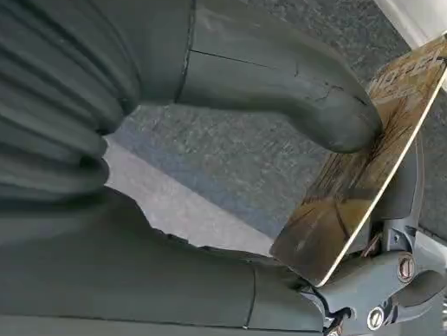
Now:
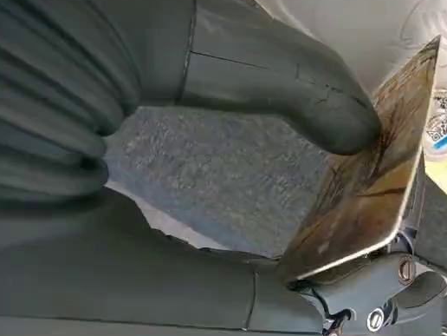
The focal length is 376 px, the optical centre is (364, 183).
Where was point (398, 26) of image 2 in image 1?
out of view
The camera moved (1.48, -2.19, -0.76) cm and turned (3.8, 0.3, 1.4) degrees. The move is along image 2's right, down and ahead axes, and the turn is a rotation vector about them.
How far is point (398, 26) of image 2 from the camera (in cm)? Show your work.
Same point in image 1: out of view, so can't triangulate
Depth ≈ 13.3 cm
